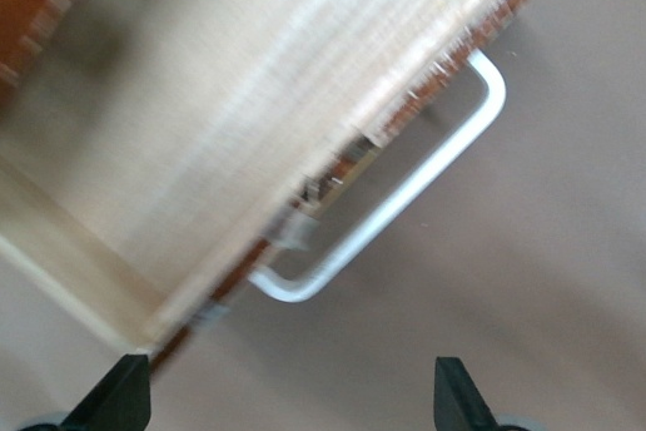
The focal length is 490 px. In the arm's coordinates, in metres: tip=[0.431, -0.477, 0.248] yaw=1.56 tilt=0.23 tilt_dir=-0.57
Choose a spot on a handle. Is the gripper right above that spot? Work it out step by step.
Handle: at (289, 291)
Where the gripper would land: (348, 176)
Gap right in the picture ≈ -0.021 m
Gap up in the picture ≈ -0.025 m
Picture right, in the arm's axes = (cos(yaw), sin(yaw)) = (cos(1.56), sin(1.56)) = (0.011, 1.000)
Picture up, in the arm's axes = (-sin(yaw), cos(yaw)) = (-1.000, 0.011)
Move = gap right × picture right + gap up × picture up = -0.021 × (0.011, 1.000) + (-0.025) × (-1.000, 0.011) = (0.025, -0.021) m
Goal = tip + move = (0.431, -0.477) + (0.025, -0.021) = (0.456, -0.498) m
Length of the move = √(0.025² + (-0.021)²) = 0.033 m
Lined up (within 0.02 m)? 0.033 ≥ 0.02, so no
